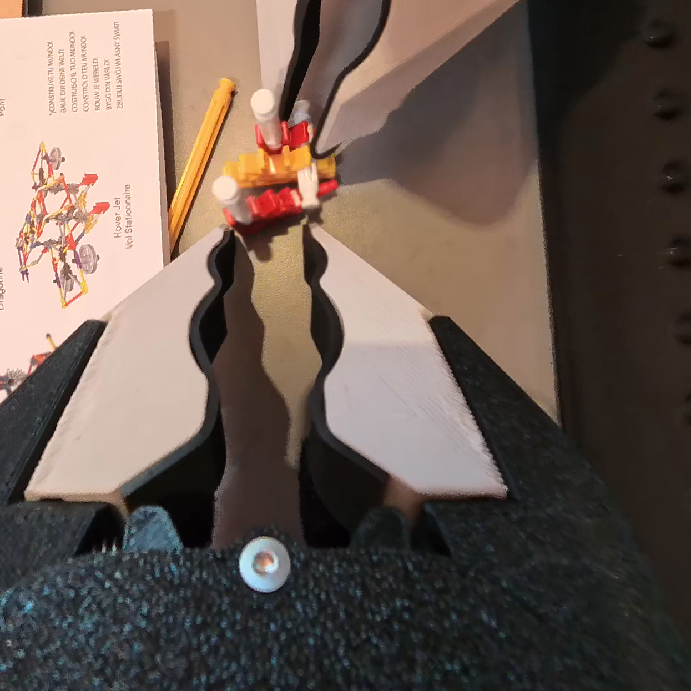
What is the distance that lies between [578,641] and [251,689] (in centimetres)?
3.5

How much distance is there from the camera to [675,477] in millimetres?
147

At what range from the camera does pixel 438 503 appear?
69 millimetres

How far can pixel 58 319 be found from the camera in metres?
0.129

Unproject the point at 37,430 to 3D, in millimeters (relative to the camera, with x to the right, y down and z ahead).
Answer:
(-50, 13, 67)

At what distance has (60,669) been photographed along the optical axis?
1.76 inches

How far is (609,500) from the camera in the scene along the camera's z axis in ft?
0.237

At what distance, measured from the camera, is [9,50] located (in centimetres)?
11.8

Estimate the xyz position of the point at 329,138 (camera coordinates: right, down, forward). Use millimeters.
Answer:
(-6, -61, 123)

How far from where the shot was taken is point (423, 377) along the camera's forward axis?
0.281 ft

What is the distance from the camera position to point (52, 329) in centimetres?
12.9

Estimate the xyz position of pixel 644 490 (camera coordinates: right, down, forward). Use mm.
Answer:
(79, 37, 148)

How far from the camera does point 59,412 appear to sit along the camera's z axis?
6.9 centimetres
